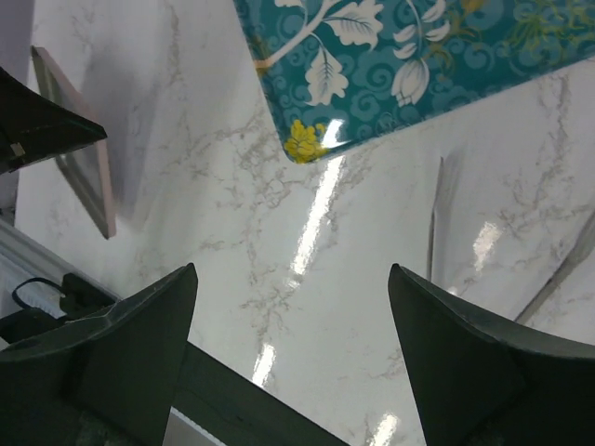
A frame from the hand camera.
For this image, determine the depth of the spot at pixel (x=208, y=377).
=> That's 50.4 cm.
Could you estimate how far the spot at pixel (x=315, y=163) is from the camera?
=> The camera is 39.2 cm from the spot at pixel (x=315, y=163).
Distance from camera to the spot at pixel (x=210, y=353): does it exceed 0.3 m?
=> Yes.
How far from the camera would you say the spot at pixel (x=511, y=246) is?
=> I'd say 33.3 cm.
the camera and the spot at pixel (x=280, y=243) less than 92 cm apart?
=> Yes.
